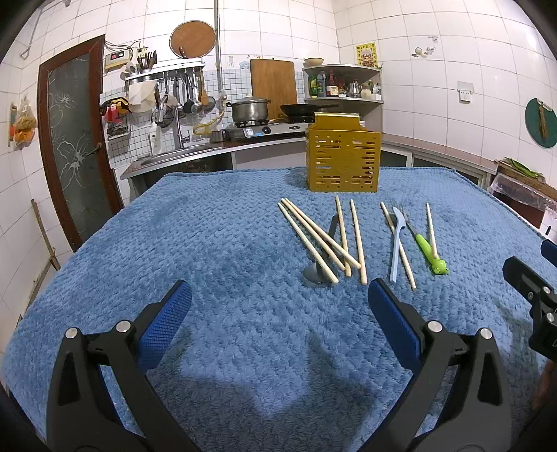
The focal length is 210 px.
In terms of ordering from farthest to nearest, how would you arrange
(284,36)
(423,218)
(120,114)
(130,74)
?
(284,36), (120,114), (130,74), (423,218)

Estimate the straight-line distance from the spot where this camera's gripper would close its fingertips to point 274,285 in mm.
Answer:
92

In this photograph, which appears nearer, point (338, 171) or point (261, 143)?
point (338, 171)

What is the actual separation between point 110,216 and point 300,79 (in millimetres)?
2017

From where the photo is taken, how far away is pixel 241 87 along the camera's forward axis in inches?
57.83

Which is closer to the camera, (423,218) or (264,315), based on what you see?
(264,315)

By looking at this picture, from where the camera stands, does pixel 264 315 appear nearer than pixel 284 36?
Yes

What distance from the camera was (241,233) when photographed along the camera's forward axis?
12.18 inches

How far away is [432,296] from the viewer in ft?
0.576

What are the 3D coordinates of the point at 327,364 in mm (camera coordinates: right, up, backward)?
(37, -109, -135)

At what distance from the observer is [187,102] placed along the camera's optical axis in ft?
4.017

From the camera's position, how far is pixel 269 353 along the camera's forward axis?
14.9 centimetres

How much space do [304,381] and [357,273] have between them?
0.431 ft

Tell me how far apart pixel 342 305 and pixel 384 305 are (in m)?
0.105

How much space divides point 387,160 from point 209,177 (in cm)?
118.5

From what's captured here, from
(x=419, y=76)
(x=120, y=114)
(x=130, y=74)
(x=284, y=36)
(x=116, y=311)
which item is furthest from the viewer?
(x=284, y=36)

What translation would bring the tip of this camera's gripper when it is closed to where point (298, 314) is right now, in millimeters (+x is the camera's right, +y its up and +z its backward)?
(18, -49, -53)

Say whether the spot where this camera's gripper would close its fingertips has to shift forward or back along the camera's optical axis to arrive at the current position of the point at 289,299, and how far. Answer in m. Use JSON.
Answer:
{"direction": "forward", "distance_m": 0.069}

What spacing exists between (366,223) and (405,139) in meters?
1.399

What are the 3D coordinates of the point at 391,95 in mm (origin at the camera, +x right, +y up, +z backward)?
(1016, 1137, -1499)

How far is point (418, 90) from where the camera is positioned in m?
1.250

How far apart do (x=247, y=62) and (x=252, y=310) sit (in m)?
1.850

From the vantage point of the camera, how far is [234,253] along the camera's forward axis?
10.54 inches

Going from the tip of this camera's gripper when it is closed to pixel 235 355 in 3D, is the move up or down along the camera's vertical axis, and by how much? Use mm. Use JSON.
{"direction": "down", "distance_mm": 73}

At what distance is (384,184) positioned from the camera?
47.2cm

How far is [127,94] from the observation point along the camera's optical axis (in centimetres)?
102.6

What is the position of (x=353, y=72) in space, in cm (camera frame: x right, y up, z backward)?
(69.0, 138.1, -154.3)
